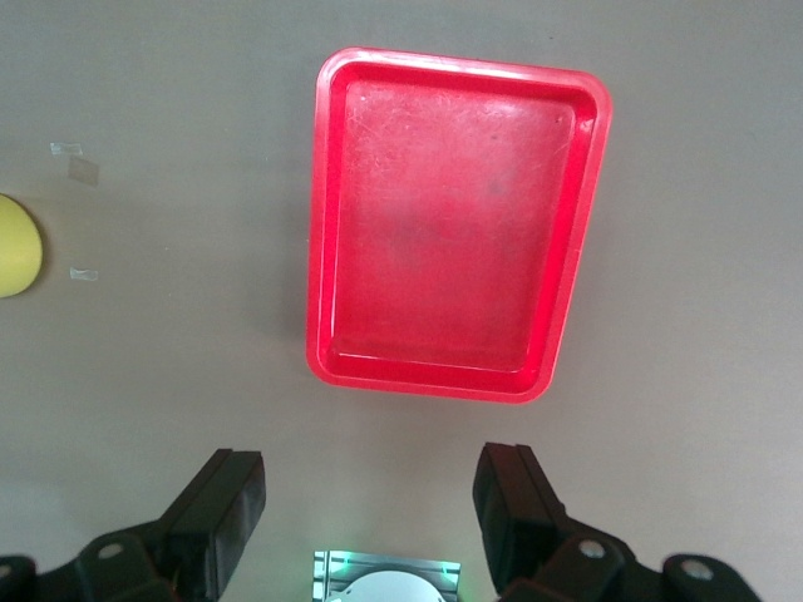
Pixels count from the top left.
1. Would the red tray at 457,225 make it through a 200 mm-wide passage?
no
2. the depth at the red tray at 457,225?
49.5 cm.
